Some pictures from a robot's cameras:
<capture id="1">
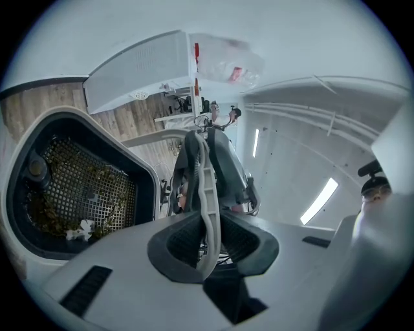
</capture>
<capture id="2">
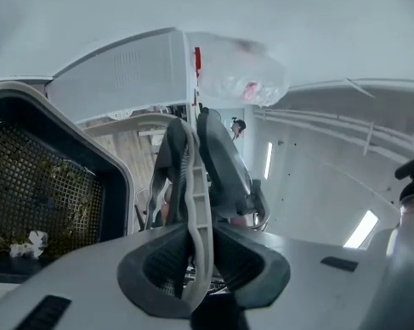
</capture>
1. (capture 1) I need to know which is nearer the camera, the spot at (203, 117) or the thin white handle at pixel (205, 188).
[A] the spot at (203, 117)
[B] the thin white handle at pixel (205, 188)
B
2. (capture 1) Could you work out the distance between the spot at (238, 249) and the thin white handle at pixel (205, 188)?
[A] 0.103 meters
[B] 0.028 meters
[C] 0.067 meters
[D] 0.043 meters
C
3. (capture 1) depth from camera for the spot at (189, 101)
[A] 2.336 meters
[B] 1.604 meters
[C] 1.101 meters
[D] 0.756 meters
A
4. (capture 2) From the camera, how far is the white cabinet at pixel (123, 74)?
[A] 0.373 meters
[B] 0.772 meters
A
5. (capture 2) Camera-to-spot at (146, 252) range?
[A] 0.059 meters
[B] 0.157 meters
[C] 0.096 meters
A
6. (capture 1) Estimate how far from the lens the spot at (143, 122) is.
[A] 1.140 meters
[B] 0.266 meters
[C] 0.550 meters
A
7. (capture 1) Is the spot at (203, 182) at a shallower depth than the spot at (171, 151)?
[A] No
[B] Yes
B
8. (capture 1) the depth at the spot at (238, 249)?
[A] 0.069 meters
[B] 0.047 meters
A
